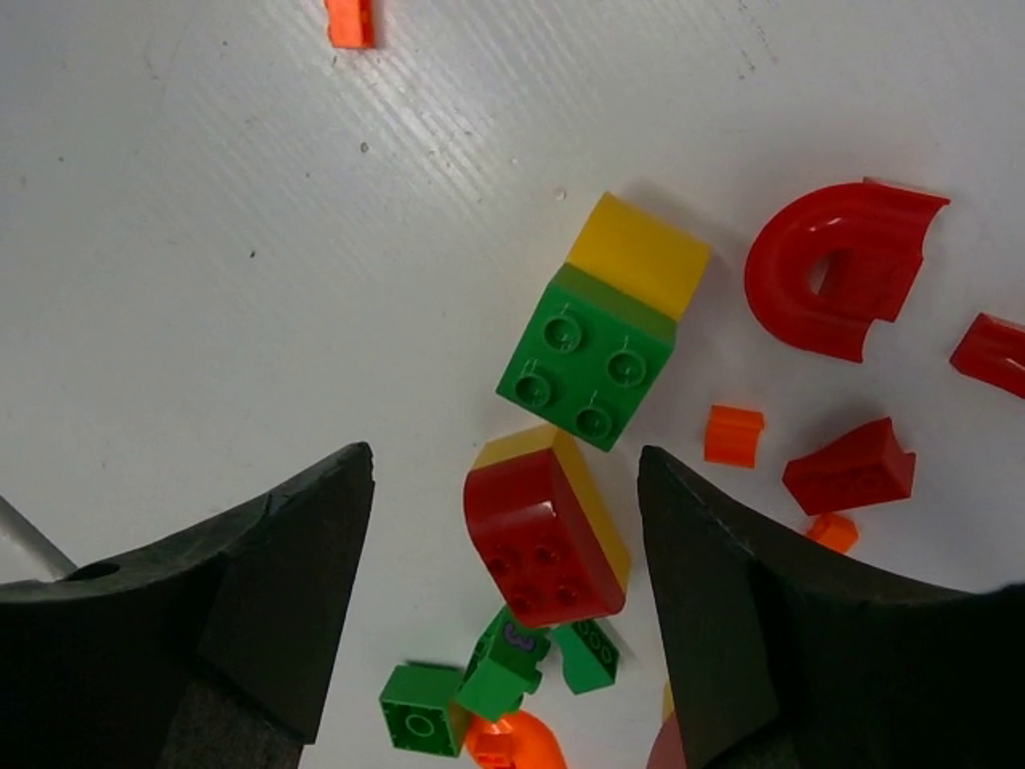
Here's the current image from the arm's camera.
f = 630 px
Of the statements the green studded plastic brick at 588,652 is nearer or the green block at 588,359 is nearer, regarding closeness to the lens, which one is an error?

The green studded plastic brick is nearer

If the green studded plastic brick at 588,652 were moved to exactly where the green block at 588,359 is, would it look bigger in the photo?

Yes

